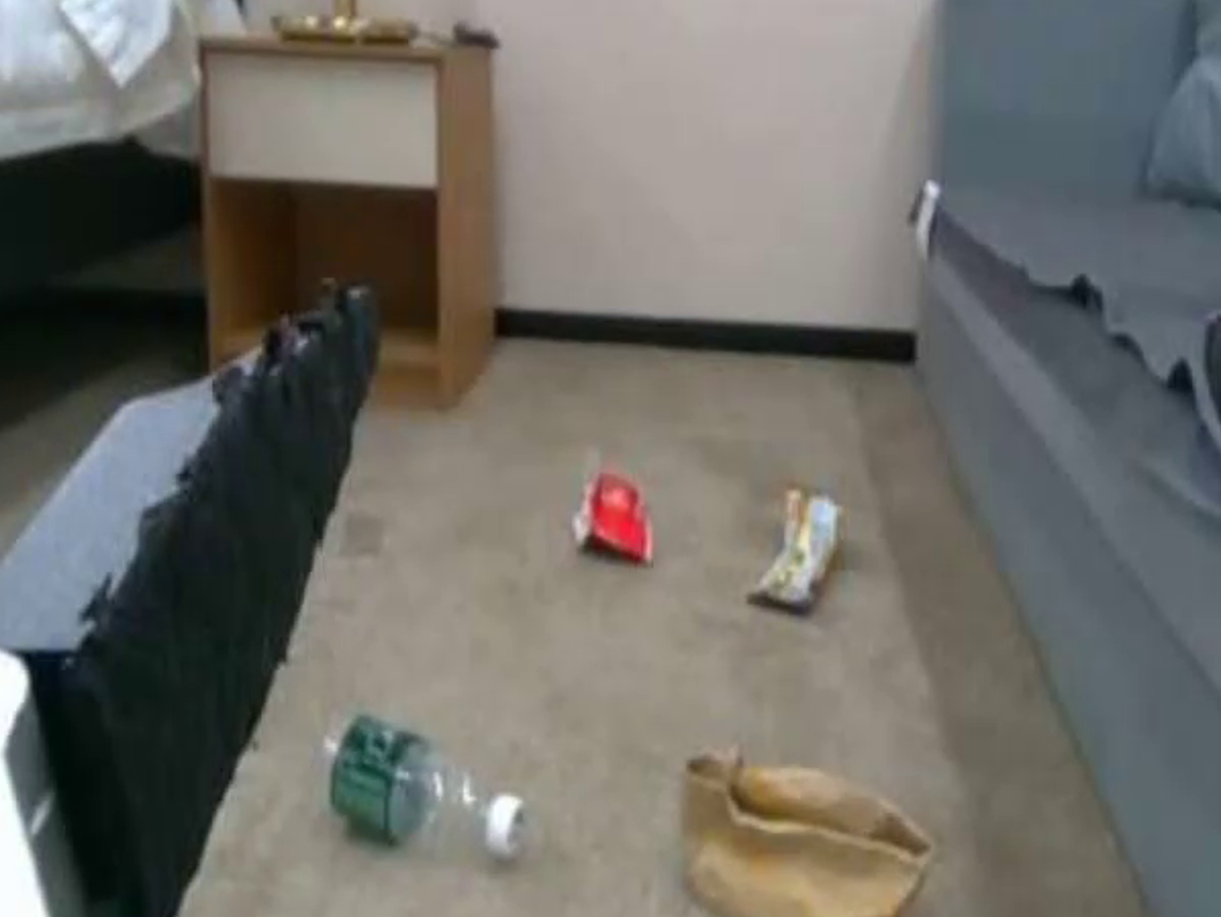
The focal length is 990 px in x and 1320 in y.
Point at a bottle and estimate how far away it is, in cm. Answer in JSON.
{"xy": [399, 793], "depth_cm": 78.2}
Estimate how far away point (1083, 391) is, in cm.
87.8
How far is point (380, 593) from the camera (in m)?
1.12
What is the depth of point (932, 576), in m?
1.23
